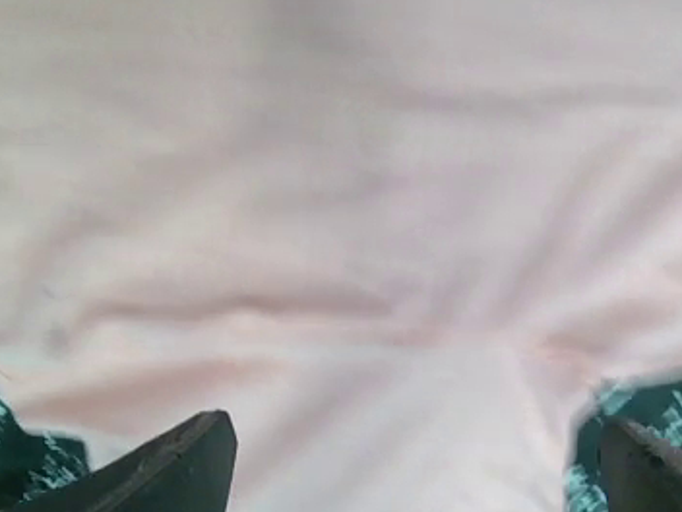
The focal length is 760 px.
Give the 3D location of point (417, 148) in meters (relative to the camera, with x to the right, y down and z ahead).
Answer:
(0.026, -0.035, 0.255)

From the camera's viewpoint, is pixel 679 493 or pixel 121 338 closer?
pixel 679 493

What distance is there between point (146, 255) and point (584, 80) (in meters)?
0.156

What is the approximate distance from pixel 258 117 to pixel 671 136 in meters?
0.143

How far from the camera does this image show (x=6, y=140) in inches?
9.45

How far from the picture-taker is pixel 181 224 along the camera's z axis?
10.06 inches

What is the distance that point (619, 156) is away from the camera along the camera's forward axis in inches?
10.37

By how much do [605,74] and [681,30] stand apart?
29 mm

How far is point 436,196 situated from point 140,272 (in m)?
0.103

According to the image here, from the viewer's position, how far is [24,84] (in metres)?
0.235

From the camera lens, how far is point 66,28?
230 mm

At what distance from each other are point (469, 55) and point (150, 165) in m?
0.107

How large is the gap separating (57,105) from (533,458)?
224mm

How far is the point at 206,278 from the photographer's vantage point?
0.865ft

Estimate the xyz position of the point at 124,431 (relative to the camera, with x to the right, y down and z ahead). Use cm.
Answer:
(-7.9, 6.5, 28.3)

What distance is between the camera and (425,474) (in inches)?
12.11

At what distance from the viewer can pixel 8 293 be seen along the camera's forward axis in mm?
258

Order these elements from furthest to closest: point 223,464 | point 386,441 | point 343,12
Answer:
point 386,441 > point 343,12 > point 223,464

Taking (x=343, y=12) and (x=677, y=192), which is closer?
(x=343, y=12)

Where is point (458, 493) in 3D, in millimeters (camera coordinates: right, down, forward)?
(51, 102, 315)

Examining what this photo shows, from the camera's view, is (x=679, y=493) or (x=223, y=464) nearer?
(x=679, y=493)

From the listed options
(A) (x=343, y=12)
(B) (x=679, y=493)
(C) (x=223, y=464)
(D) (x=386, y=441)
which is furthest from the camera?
(D) (x=386, y=441)

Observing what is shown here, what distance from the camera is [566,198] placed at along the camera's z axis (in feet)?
0.876
